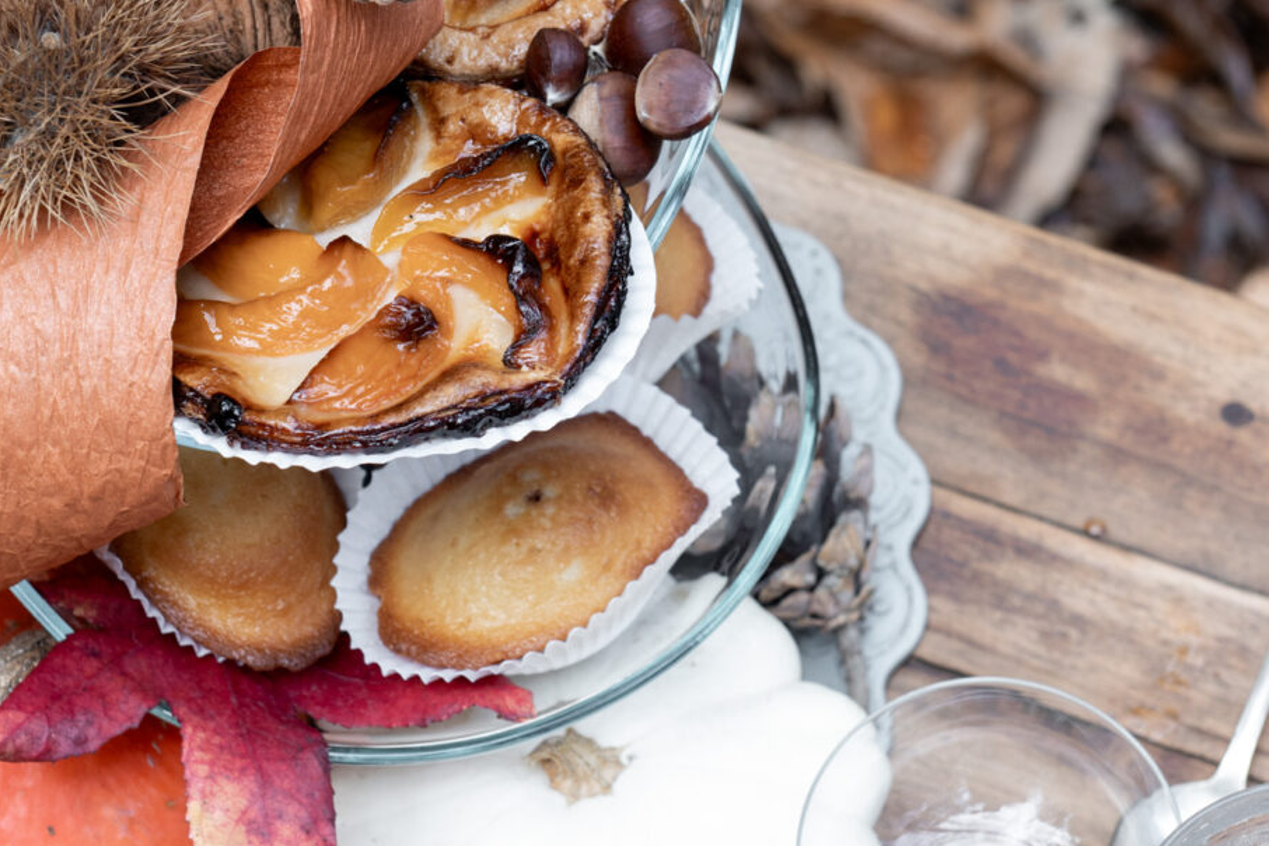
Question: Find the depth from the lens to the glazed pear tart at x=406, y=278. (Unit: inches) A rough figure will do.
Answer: 26 in from the camera.

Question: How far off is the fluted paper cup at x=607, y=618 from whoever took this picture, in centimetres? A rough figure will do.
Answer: That's 71 cm.

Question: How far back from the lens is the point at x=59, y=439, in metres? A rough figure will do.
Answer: Around 0.62 m.

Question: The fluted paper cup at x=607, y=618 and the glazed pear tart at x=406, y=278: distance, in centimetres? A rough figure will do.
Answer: 12 cm

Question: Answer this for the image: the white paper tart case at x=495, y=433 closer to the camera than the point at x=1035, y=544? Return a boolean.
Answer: true

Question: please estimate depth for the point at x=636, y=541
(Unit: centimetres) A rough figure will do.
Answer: It's 72 cm away.

